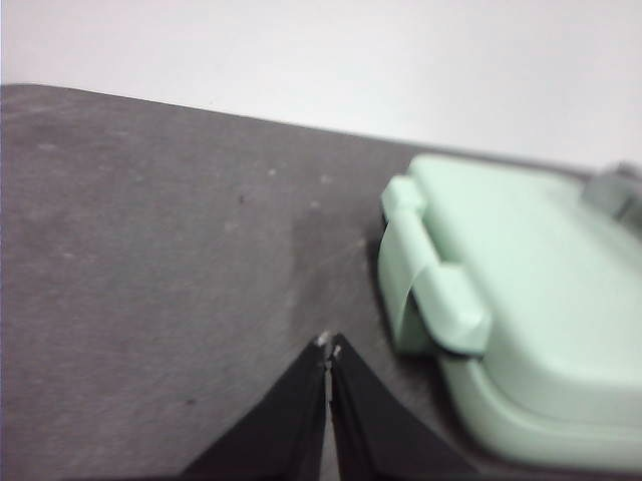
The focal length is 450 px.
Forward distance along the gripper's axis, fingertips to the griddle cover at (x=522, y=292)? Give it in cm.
~11.1 cm.

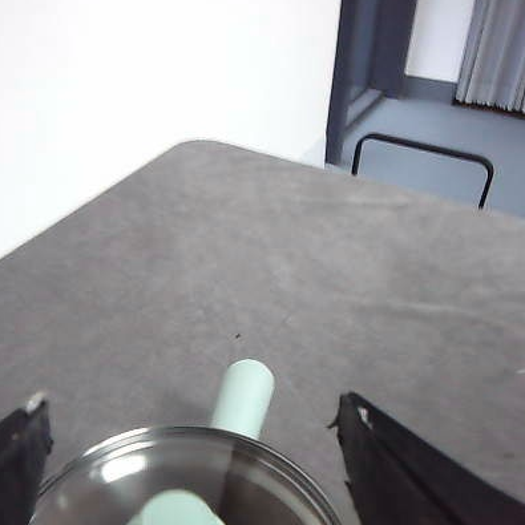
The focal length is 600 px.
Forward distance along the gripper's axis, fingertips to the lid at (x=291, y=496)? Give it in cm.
~12.0 cm.

